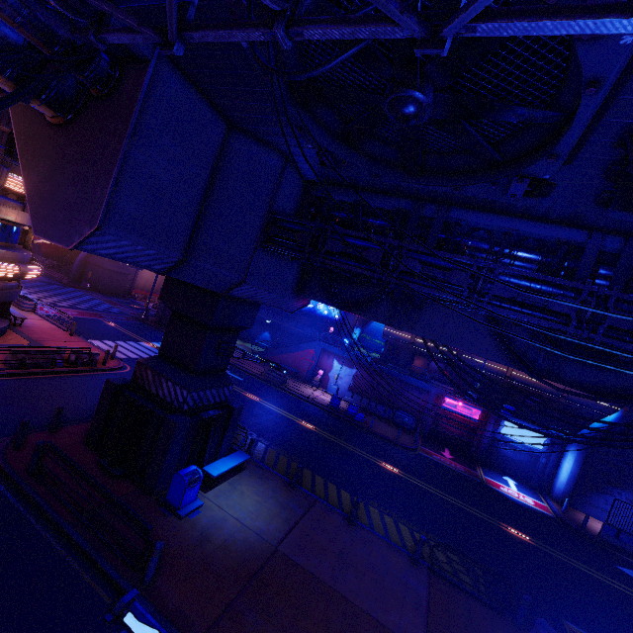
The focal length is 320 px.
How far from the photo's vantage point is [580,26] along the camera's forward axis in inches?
71.4

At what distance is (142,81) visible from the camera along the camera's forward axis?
7.59 m

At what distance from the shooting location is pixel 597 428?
10312 millimetres

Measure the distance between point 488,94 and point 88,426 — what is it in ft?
56.6

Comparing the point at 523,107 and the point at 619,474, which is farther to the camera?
the point at 619,474

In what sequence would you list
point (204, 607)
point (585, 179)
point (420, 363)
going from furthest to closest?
point (420, 363)
point (204, 607)
point (585, 179)

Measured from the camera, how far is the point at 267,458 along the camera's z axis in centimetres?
1653

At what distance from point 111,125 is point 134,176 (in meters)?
1.27

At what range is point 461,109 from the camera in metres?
4.90

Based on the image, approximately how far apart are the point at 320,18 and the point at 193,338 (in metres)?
11.7

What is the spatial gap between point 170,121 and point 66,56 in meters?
2.26

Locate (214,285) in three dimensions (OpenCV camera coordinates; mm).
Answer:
(-3601, -1096, 11133)

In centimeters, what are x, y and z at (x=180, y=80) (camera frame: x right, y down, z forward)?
(-359, -622, 834)

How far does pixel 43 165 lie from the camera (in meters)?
8.76

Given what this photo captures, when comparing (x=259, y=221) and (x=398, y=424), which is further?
(x=398, y=424)

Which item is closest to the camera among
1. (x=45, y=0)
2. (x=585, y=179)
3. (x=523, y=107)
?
(x=45, y=0)

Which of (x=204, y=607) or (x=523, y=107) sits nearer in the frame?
(x=523, y=107)

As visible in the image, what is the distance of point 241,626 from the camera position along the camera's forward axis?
782 cm

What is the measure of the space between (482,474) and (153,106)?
30.8 metres

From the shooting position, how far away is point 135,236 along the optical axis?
340 inches

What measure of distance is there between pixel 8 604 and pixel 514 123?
546 inches

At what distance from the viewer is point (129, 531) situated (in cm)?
932

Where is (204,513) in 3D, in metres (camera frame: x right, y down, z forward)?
(-3.90, 6.86, 11.01)
